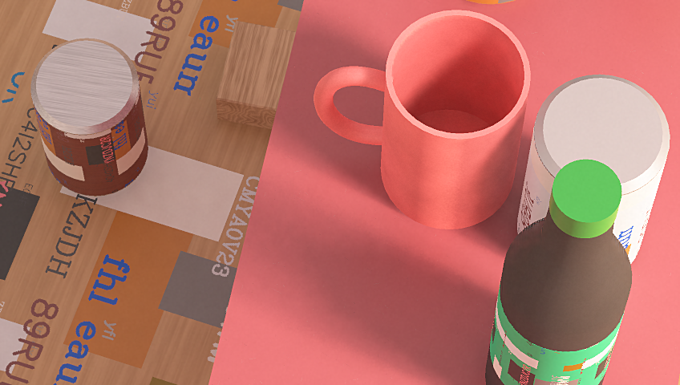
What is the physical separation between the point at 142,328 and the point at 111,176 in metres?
0.11

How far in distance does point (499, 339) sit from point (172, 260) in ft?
1.95

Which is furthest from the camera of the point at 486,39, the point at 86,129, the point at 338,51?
the point at 86,129

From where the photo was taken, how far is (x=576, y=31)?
135.8cm

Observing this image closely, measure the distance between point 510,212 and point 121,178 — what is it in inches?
20.08

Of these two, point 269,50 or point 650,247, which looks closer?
point 650,247

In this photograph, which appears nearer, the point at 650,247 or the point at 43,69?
the point at 650,247

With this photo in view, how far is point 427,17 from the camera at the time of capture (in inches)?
48.65

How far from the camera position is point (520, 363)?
3.905 feet

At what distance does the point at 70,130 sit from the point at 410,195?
17.86 inches

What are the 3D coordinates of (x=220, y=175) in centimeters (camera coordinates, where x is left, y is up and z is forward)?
(8.7, 1.2, 178.5)

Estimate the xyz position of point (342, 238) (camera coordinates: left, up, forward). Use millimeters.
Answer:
(-1, -24, 1306)

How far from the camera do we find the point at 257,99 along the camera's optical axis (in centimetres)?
177.2

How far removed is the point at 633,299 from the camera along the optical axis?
1293 millimetres

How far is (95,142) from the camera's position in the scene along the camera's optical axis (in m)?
1.69

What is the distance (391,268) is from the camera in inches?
51.14

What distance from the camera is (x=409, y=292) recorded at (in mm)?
1293
